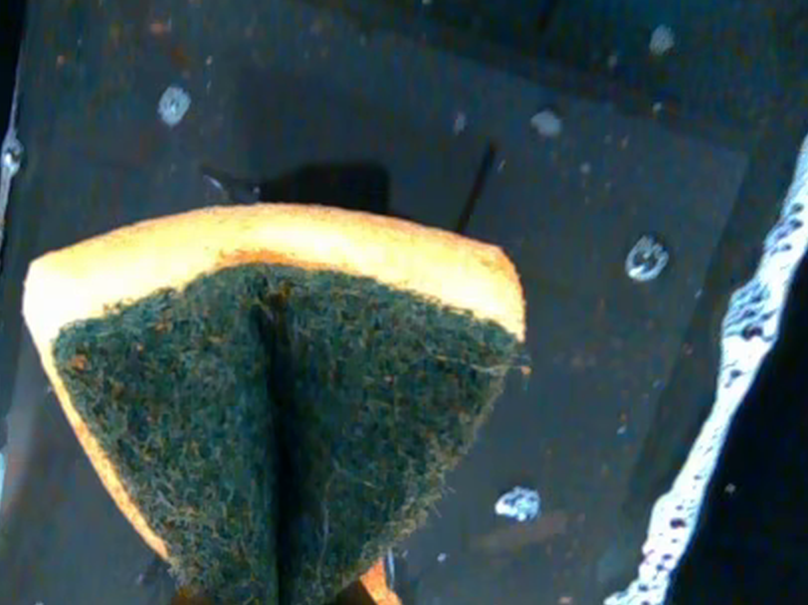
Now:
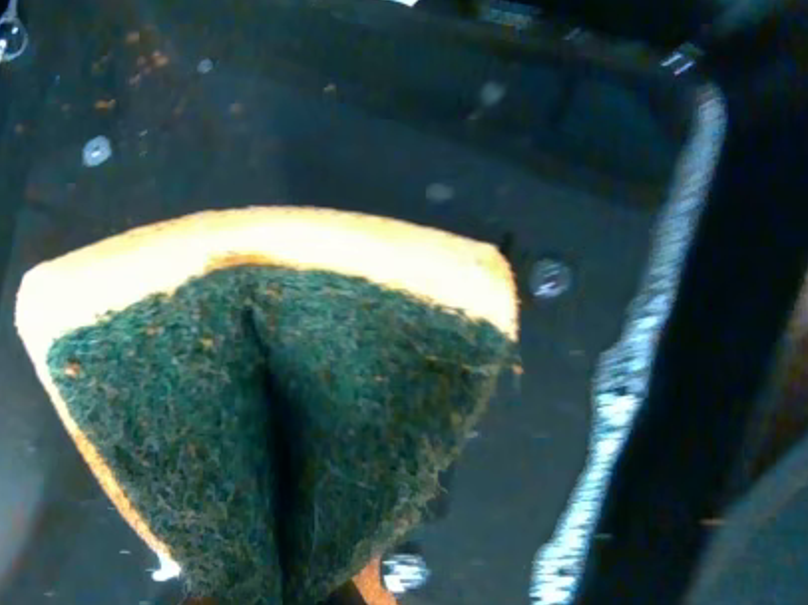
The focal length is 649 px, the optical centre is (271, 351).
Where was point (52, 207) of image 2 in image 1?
[106, 153]
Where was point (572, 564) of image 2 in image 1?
[685, 515]
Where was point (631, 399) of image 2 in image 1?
[762, 342]
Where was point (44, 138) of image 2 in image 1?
[92, 70]
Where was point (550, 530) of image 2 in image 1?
[664, 478]
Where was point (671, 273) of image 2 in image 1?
out of view
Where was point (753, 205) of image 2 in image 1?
out of view
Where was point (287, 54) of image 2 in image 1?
out of view
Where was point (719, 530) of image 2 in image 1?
out of view
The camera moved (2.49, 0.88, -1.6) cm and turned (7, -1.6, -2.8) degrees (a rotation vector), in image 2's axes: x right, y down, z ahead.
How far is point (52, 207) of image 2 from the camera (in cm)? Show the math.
Match in image 1: (106, 153)
Lens distortion: small
Corrected for the turn = (106, 153) rotated by (-7, 1.6, 2.8) degrees = (137, 231)
Disparity in x = 137 - 52 = 85 px
Pixels from centre = 137 - 271 = -134 px
Depth = (focal length · move right - pixels from centre · move ahead) / disparity = (649 · 2.49 - (-134) · (-1.6)) / 85 = (1616.01 - 214.4) / 85 = 1401.61 / 85 = 16.5 cm
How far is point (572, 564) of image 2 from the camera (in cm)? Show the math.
Match in image 1: (685, 515)
Lens distortion: small
Corrected for the turn = (685, 515) rotated by (-7, 1.6, 2.8) degrees = (718, 629)
Disparity in x = 718 - 572 = 146 px
Pixels from centre = 718 - 271 = 447 px
Depth = (focal length · move right - pixels from centre · move ahead) / disparity = (649 · 2.49 - 447 · (-1.6)) / 146 = (1616.01 - (-715.2)) / 146 = 2331.21 / 146 = 16.0 cm
